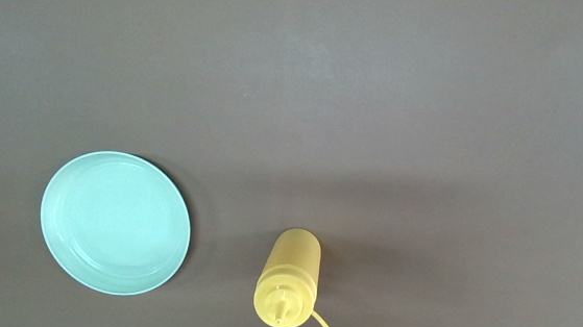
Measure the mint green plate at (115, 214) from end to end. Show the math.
Actual size ≈ 19.5 cm
Opposite edges: (42, 222), (189, 222)
Size in the image = 189 − 42 = 147 px
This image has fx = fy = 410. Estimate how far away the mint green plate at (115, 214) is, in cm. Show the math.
Distance = focal length × actual size ÷ size in the image = 410 × 19.5 ÷ 147 = 54.4 cm
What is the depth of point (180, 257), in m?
0.548
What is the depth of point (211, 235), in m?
0.563
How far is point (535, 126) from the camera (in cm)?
53.2
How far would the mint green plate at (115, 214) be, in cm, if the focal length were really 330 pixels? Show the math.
Distance = focal length × actual size ÷ size in the image = 330 × 19.5 ÷ 147 = 43.8 cm
